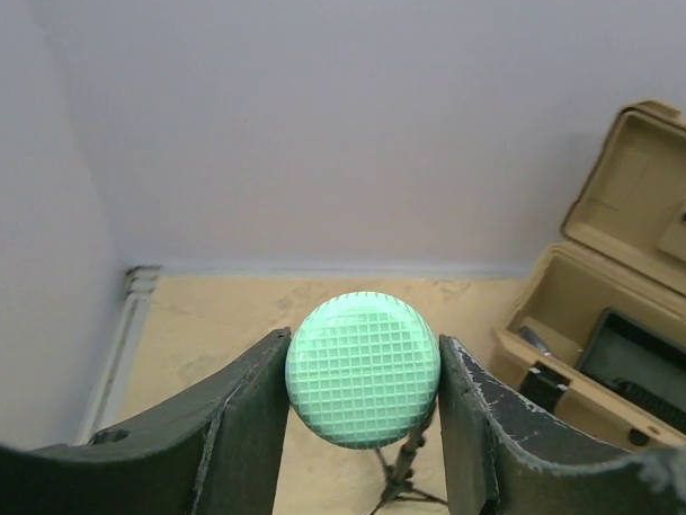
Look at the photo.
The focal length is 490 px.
Which is the more faraway one, pixel x=324, y=37 or pixel x=205, y=503? Answer: pixel x=324, y=37
Pixel x=134, y=401 vs pixel x=330, y=26: is the first one nearer the camera? Reply YES or NO. Answer: NO
Pixel x=141, y=442 is less than 10 centimetres from camera, true? Reply YES or NO. Answer: YES
depth of pixel x=261, y=96
(in cm) Answer: about 67.7 centimetres
